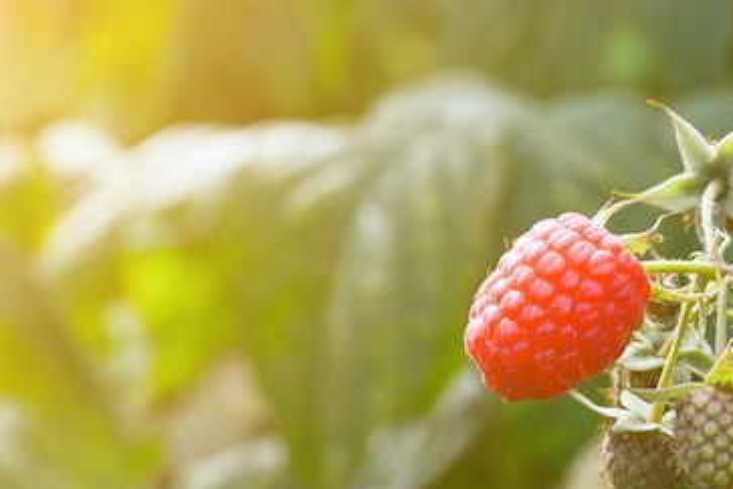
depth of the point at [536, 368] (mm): 310
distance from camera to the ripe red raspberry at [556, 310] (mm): 309
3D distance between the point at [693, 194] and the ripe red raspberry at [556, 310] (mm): 31
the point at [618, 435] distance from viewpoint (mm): 322
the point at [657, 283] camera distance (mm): 324
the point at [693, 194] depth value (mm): 329
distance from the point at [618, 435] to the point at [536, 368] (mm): 18
